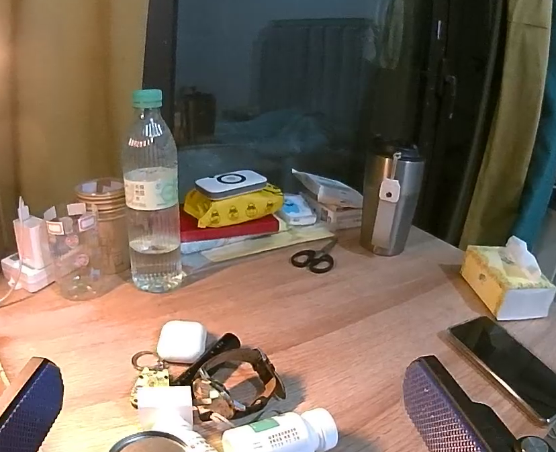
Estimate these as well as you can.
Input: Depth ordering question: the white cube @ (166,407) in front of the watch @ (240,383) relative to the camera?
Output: Yes.
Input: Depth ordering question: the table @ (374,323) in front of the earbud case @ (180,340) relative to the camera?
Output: No.
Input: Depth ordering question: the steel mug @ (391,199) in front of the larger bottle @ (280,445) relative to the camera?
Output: No.
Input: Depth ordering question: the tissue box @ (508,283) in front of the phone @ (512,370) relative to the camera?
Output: No.
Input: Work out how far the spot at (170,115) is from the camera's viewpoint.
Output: 68.4 centimeters.
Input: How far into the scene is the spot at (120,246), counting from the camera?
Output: 49.1 centimeters.
